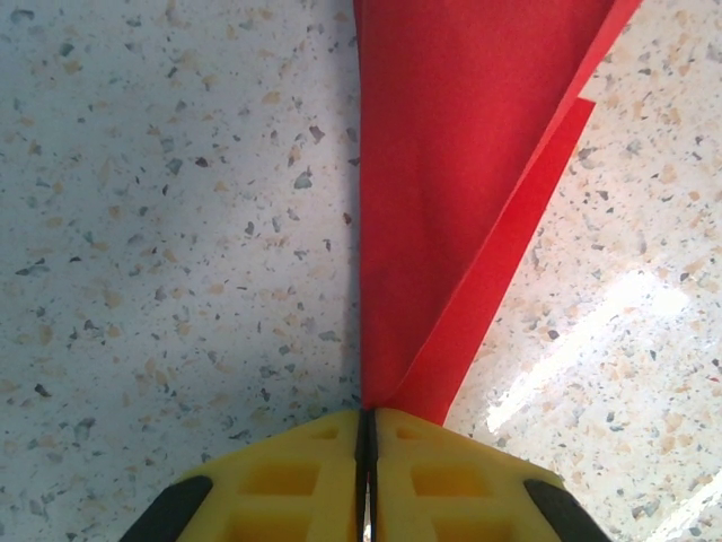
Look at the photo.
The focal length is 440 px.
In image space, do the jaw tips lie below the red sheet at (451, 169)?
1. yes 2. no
1. yes
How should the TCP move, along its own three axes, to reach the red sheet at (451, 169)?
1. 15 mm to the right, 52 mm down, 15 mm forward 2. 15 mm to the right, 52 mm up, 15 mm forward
2. 15 mm to the right, 52 mm up, 15 mm forward
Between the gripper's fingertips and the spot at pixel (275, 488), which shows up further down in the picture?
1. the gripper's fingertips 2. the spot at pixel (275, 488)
2. the spot at pixel (275, 488)
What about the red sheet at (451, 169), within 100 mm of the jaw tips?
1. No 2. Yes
2. Yes
